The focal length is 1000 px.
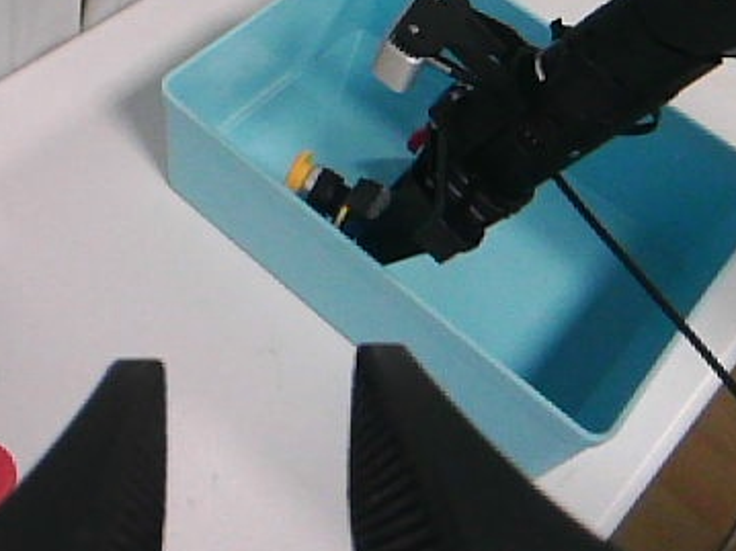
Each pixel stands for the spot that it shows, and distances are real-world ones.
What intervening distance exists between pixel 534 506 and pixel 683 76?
397mm

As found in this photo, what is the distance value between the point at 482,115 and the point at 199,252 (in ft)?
0.754

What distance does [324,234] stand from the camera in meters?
0.569

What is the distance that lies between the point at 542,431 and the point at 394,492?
0.468 meters

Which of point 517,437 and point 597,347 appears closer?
point 517,437

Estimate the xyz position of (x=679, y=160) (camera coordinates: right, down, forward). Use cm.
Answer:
(20.6, -7.7, 68.4)

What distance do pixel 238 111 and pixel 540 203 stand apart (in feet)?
0.739

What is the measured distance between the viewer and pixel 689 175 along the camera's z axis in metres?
0.686

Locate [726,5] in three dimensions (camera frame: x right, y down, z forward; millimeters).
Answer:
(148, -112, 421)

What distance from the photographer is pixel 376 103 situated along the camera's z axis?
2.435ft

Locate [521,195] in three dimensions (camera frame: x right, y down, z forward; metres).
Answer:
(0.079, -0.041, 0.524)

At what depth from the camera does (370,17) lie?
76.5cm

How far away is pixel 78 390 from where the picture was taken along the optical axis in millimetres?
592

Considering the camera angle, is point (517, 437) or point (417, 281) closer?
point (517, 437)

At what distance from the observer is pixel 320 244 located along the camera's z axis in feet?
1.905

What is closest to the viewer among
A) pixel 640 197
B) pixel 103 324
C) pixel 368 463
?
pixel 368 463

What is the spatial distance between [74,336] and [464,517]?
552mm

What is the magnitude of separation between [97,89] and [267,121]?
12.4 cm

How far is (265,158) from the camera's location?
69.3 centimetres

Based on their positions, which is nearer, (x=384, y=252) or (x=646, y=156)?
(x=384, y=252)

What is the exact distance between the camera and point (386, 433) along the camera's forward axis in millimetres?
106

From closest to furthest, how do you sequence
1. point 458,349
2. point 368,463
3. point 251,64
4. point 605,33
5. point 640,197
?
point 368,463, point 605,33, point 458,349, point 251,64, point 640,197

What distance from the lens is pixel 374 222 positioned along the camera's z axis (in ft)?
1.914
